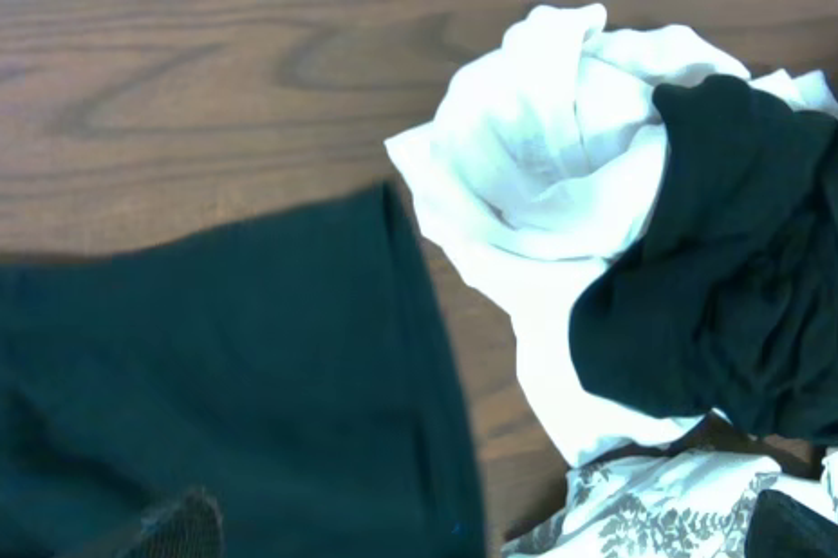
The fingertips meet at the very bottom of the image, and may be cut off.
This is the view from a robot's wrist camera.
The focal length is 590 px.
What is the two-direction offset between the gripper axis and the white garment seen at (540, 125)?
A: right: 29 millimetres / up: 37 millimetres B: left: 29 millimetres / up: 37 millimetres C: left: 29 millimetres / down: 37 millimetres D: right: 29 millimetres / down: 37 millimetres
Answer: A
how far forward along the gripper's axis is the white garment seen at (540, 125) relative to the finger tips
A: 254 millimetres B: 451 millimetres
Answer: A
